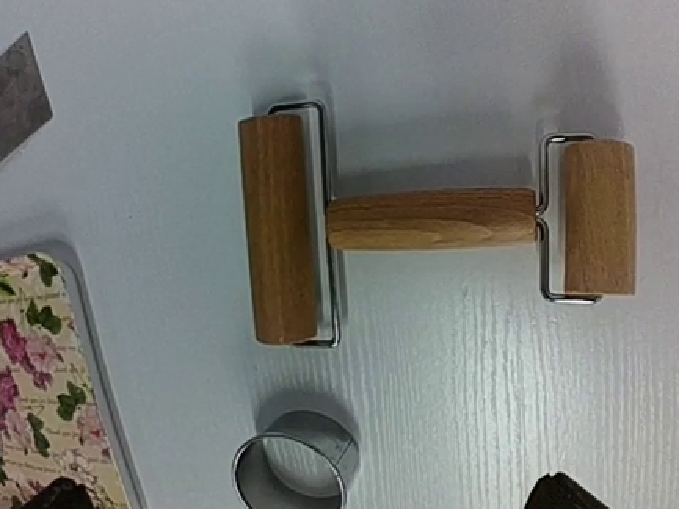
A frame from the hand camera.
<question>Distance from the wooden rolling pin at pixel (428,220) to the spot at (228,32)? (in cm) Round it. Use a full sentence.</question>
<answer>Measured point to point, the spot at (228,32) and the wooden rolling pin at pixel (428,220) are 15 cm apart.</answer>
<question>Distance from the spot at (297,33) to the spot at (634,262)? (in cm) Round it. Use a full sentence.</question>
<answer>Measured point to point, the spot at (634,262) and the spot at (297,33) are 19 cm apart.</answer>
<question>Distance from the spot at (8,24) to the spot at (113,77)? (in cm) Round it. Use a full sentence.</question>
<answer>Measured point to point, the spot at (113,77) and the spot at (8,24) are 12 cm apart.</answer>
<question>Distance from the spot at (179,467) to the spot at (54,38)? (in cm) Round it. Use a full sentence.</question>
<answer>Measured point to point, the spot at (54,38) and the spot at (179,467) are 29 cm apart.</answer>
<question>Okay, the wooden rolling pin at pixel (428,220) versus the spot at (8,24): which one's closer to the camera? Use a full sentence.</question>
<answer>The nearer to the camera, of the wooden rolling pin at pixel (428,220) and the spot at (8,24), is the wooden rolling pin at pixel (428,220).</answer>
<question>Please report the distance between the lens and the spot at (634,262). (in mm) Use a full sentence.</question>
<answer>The distance from the camera to the spot at (634,262) is 191 mm.</answer>
